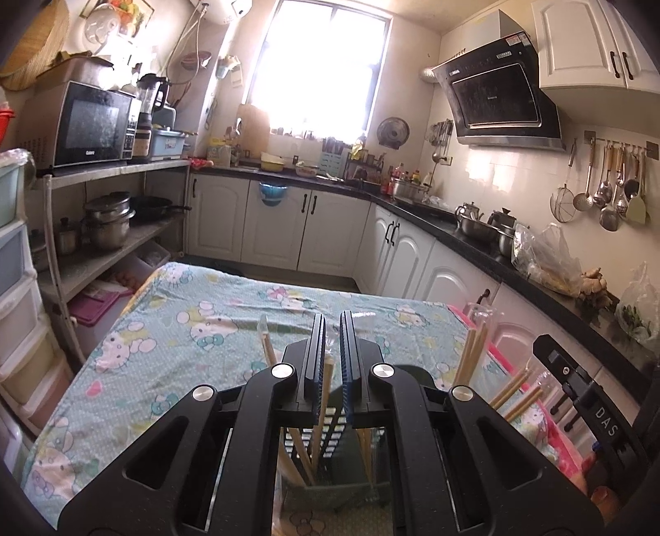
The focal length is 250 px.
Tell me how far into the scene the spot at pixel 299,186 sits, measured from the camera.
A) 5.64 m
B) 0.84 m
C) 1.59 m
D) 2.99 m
C
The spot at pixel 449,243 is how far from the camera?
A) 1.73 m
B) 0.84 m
B
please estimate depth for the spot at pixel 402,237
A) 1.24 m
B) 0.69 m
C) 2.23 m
A
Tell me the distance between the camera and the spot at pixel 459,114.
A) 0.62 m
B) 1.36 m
B
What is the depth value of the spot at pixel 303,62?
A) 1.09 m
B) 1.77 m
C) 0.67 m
B
